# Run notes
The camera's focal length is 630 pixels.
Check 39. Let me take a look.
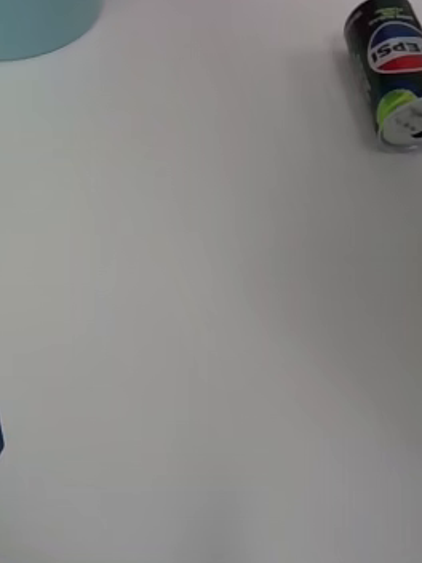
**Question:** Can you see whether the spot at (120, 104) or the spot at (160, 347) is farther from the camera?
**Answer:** spot at (120, 104)

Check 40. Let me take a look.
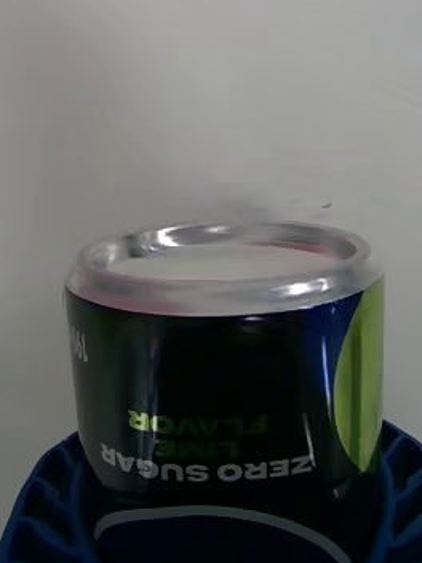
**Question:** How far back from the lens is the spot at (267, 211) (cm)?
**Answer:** 17.0

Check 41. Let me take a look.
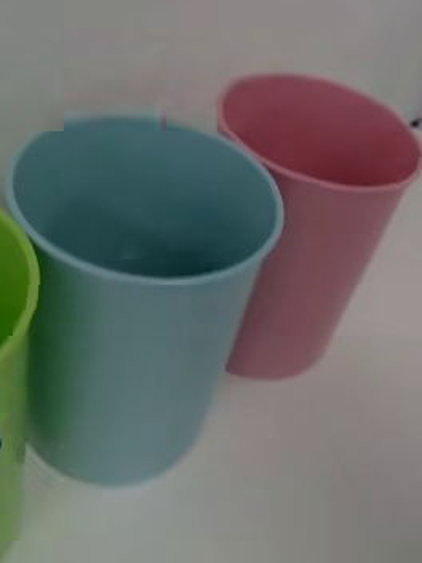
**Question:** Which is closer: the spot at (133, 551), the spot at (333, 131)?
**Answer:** spot at (133, 551)

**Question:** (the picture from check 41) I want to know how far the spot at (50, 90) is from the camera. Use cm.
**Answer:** 50.9

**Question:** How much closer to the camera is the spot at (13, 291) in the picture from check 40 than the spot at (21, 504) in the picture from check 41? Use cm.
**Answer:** 26.5

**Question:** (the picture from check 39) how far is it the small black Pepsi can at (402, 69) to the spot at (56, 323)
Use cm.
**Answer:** 26.1

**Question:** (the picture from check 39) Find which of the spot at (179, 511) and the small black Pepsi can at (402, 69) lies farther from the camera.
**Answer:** small black Pepsi can at (402, 69)

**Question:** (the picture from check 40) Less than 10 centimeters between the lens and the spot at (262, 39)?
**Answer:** No

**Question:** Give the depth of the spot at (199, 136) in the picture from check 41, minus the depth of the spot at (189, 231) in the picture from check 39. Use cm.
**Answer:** 8.0

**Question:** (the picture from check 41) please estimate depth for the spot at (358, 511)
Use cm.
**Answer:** 48.8

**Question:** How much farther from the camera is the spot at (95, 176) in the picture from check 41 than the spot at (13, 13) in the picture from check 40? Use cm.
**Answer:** 27.7

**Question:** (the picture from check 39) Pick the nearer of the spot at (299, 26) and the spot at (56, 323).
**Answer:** spot at (56, 323)

